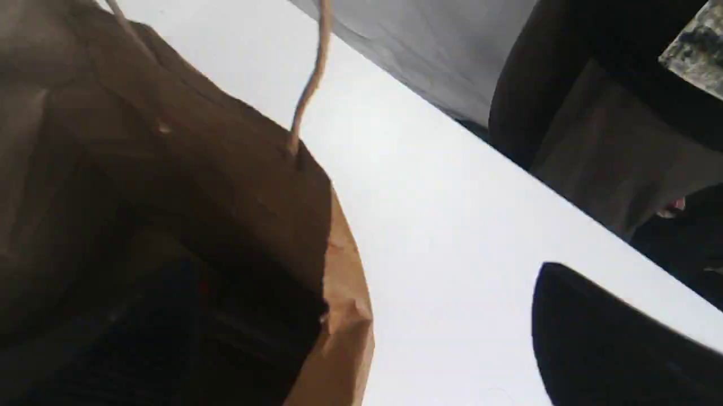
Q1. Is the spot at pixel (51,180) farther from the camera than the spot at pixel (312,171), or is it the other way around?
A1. spot at pixel (51,180)

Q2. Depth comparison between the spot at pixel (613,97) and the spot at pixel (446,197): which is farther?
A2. spot at pixel (613,97)

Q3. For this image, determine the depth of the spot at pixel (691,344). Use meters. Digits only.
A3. 0.082

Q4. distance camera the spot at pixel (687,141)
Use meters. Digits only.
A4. 0.547

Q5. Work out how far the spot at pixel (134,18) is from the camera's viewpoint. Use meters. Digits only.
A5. 0.517

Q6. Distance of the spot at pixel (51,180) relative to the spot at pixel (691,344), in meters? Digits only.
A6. 0.314

